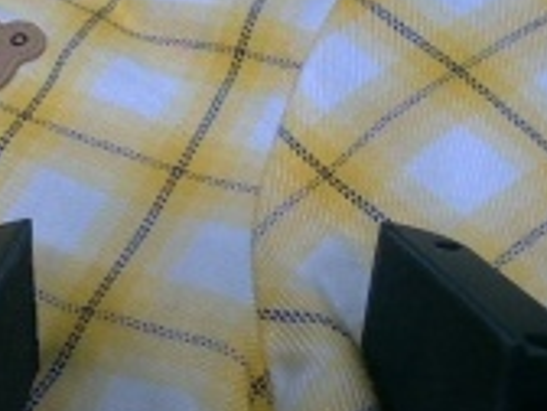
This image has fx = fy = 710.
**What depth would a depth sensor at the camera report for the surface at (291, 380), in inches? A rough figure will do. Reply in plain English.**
That's 4 in.

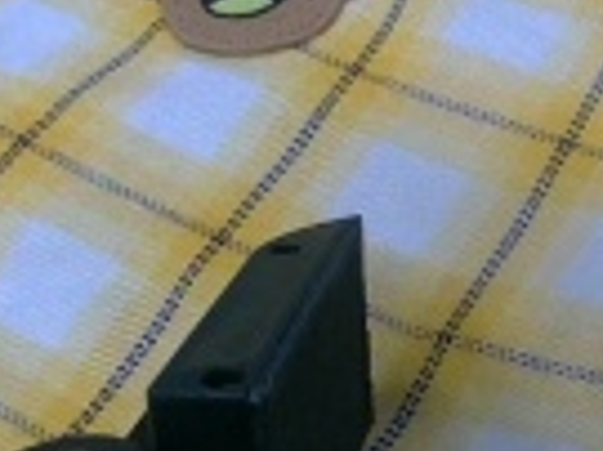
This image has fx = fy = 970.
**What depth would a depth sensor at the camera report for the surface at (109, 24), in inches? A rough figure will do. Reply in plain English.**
That's 6 in.

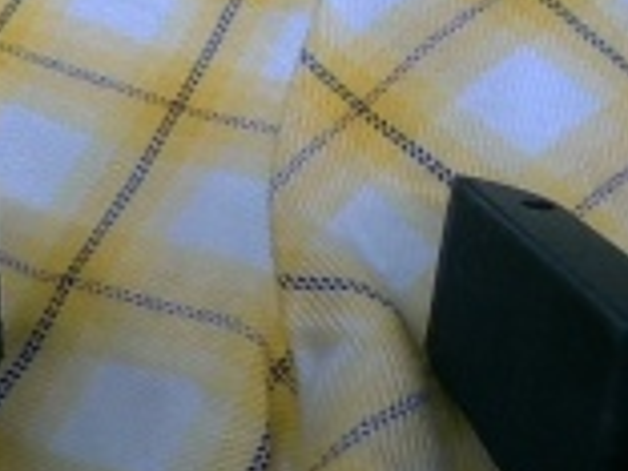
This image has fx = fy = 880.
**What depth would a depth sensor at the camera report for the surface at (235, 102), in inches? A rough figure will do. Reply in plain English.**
That's 5 in.

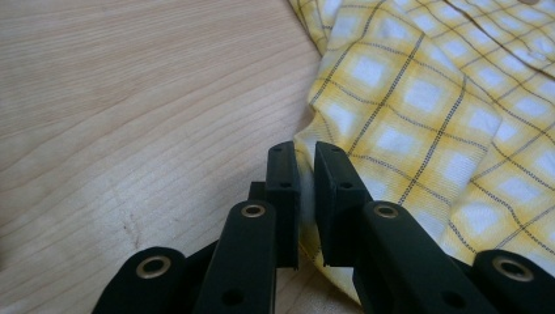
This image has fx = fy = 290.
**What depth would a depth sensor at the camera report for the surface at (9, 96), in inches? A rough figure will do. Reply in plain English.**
That's 5 in.

